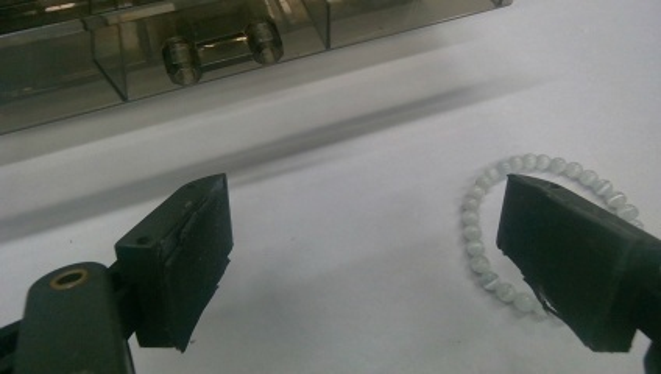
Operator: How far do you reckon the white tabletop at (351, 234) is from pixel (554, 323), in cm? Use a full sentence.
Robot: The distance separating the white tabletop at (351, 234) and pixel (554, 323) is roughly 7.1 cm.
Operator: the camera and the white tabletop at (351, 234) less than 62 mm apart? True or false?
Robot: False.
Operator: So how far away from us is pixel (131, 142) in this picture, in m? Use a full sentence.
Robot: Relative to the camera, pixel (131, 142) sits at a depth of 0.145 m.
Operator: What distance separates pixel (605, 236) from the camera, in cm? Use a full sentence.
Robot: Pixel (605, 236) has a depth from the camera of 6.5 cm.
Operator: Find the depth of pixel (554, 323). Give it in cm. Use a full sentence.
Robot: From where the picture was taken, pixel (554, 323) is about 10.7 cm away.
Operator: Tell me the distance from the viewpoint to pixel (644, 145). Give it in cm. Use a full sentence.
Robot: In camera coordinates, pixel (644, 145) has a depth of 14.0 cm.
